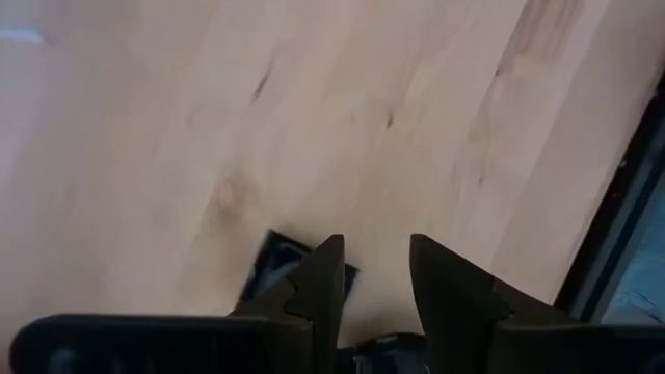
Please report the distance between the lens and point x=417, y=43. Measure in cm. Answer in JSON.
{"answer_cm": 22}
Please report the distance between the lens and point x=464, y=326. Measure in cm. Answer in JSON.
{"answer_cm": 7}
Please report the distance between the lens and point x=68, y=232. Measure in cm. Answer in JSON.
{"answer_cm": 23}
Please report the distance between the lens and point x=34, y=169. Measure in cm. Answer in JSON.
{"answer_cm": 23}
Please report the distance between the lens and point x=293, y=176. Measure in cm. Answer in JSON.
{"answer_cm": 23}
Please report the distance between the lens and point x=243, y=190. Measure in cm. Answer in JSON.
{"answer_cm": 23}
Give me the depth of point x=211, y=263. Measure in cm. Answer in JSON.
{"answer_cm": 23}
